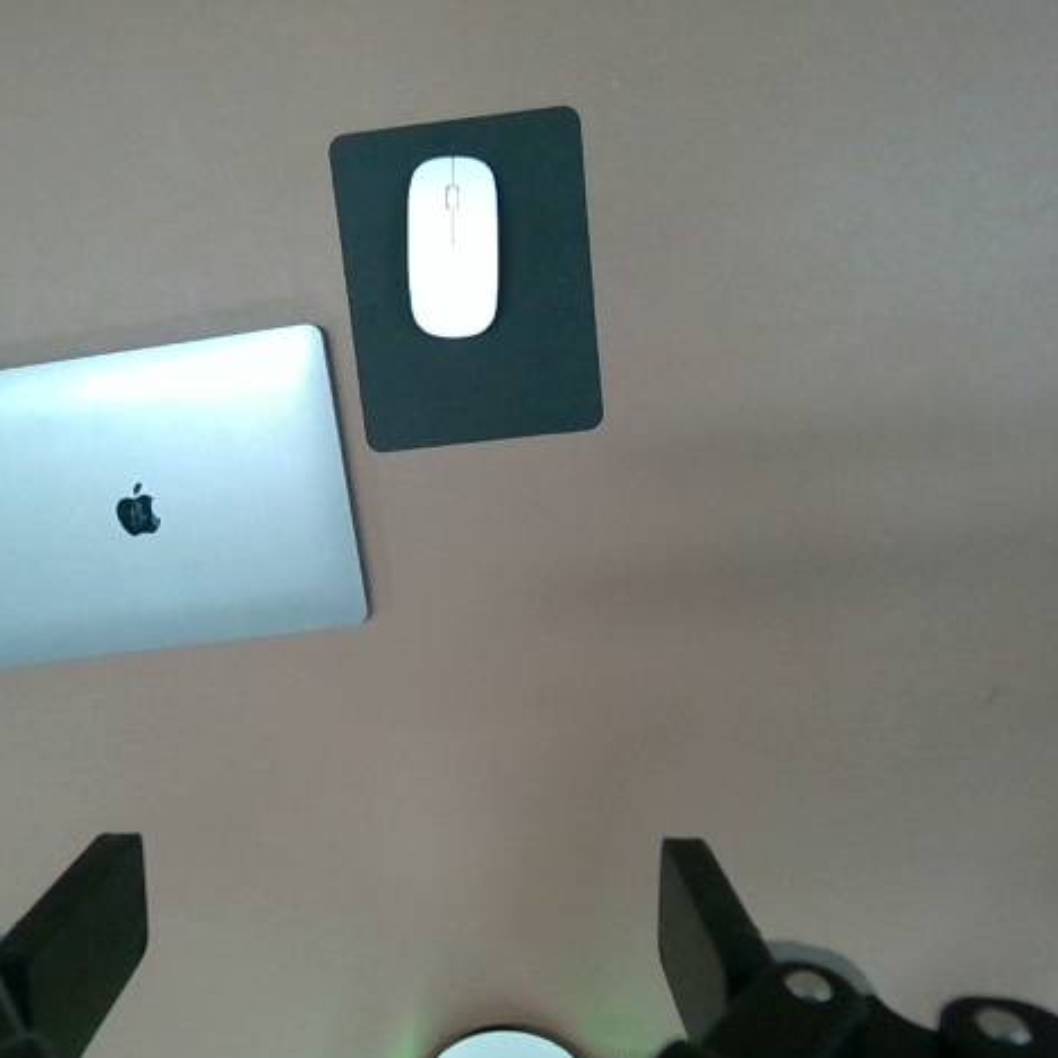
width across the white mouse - 58mm
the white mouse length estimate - 113mm
